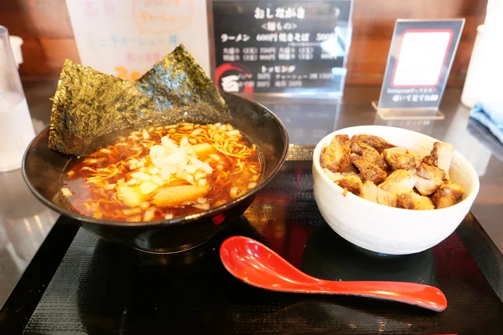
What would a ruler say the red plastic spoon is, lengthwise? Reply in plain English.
About 178 mm, I think.
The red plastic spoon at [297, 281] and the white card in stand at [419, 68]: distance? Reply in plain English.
Roughly 316 mm.
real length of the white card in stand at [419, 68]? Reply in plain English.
close to 121 mm
